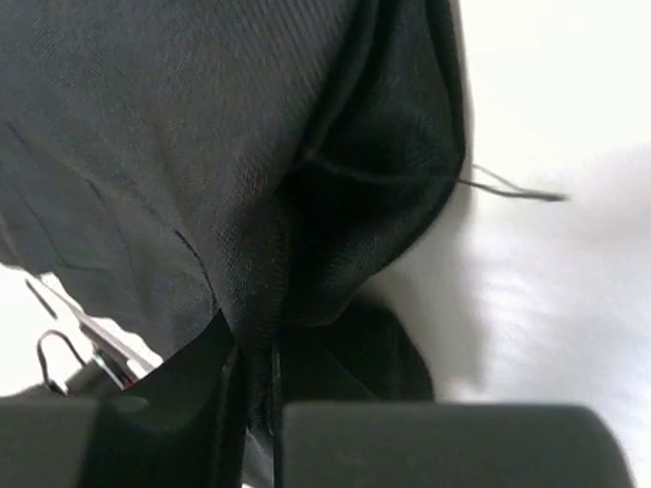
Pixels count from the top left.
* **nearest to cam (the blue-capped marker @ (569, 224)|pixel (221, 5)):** not in frame
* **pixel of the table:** (605, 52)
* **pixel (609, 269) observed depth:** 3.5 in
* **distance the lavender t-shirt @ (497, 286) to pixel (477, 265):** not in frame
